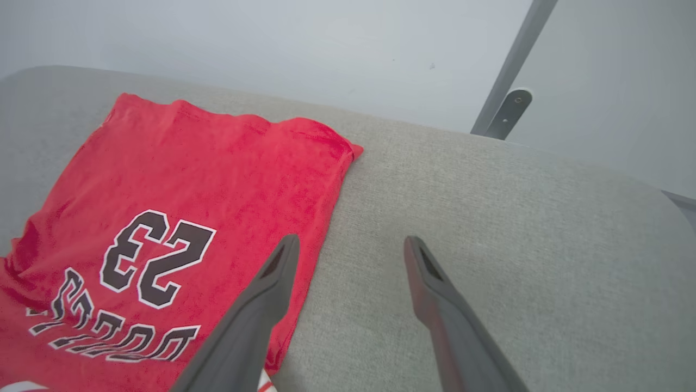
**Please determine how far apart the bolted bracket at (508, 111) and the bare pale grey wall at (272, 43) are.
A: 0.241 m
B: 0.456 m
C: 0.865 m
D: 1.641 m**
B

**I want to know how far the bolted bracket at (508, 111) is from the camera.
A: 0.806 m
B: 1.288 m
C: 2.060 m
D: 0.504 m**
D

**Estimate depth: the bare pale grey wall at (272, 43).
A: 1.212 m
B: 0.481 m
C: 0.764 m**
B

**How long would a straight line from the grey metal strut at (519, 54) to the spot at (234, 214) be?
A: 0.932 m
B: 0.474 m**
B

**Say how far the spot at (82, 208) is from the spot at (504, 32).
A: 0.238 m
B: 0.368 m
C: 0.569 m**
C

